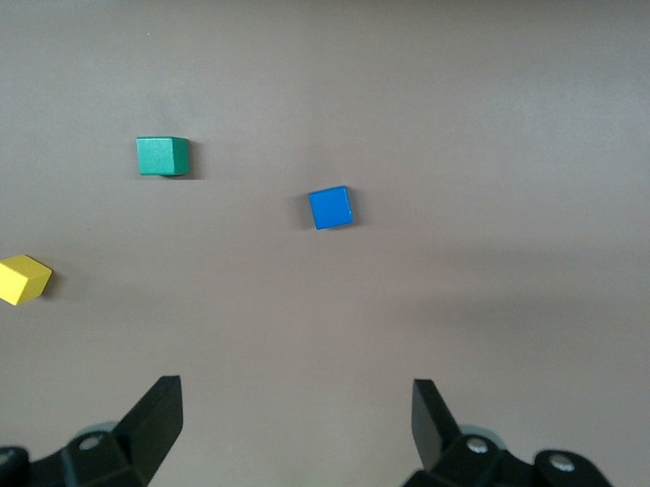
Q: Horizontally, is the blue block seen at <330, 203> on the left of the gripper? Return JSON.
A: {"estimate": false}
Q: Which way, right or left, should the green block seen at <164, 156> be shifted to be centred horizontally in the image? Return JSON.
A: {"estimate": "right"}
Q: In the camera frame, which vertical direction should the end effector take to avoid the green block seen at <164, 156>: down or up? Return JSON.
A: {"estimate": "down"}
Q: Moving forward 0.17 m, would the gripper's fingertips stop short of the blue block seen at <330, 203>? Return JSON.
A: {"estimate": true}
